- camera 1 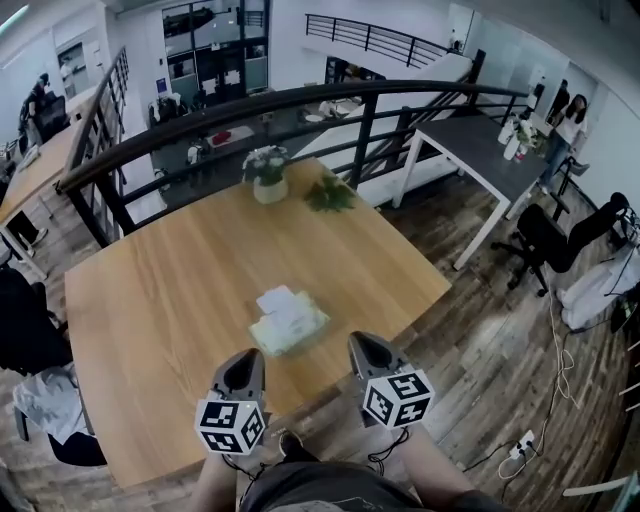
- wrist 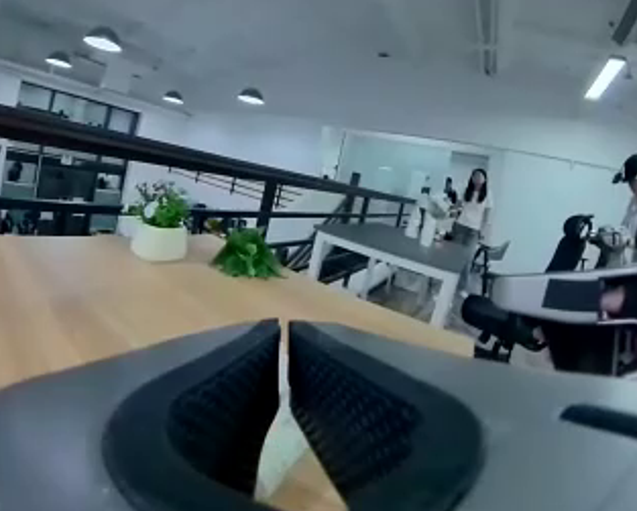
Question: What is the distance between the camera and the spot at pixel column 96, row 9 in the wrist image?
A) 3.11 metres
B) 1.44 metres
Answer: A)

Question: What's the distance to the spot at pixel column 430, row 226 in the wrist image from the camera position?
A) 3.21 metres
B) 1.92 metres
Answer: B)

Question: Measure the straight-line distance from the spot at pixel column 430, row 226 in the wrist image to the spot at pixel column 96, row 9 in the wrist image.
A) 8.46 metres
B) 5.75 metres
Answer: B)

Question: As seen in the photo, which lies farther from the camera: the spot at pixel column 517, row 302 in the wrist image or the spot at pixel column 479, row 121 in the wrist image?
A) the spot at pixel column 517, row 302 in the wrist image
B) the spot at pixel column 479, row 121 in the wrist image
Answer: B)

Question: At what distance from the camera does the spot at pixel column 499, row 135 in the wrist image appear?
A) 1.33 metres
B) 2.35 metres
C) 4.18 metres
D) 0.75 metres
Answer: C)

